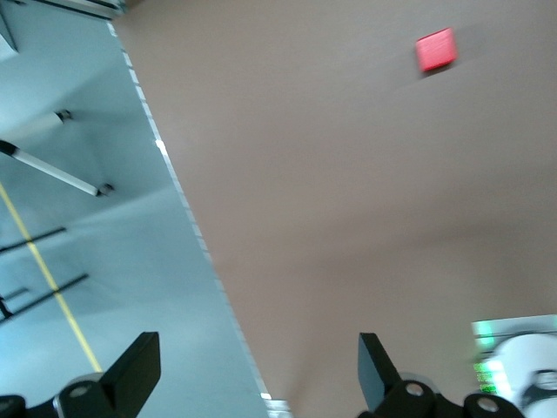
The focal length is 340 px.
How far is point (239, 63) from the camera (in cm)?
69.2
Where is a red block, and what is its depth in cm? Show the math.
Pixel: (436, 48)
Edge pixels: (431, 34), (442, 65)
Span in pixels = sqrt((442 - 431)^2 + (65 - 34)^2) = 33 px
True span: about 5.1 cm
Distance from the camera = focal length * true span / span in pixels = 340 * 5.1 / 33 = 52.5 cm
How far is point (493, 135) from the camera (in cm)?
57.8
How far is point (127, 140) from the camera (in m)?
1.85
